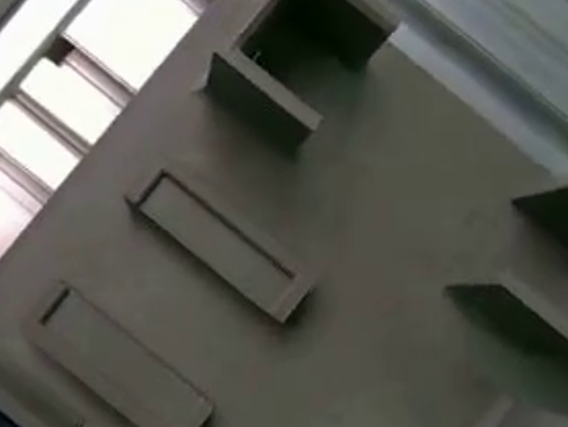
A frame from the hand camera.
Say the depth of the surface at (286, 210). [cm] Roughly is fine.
24 centimeters
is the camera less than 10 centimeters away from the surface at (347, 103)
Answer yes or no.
no
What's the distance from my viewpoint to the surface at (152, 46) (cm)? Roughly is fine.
25 centimeters
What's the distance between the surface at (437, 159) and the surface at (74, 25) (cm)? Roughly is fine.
12 centimeters
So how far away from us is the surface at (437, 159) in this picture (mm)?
253 millimeters
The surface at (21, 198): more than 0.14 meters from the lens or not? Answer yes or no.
yes
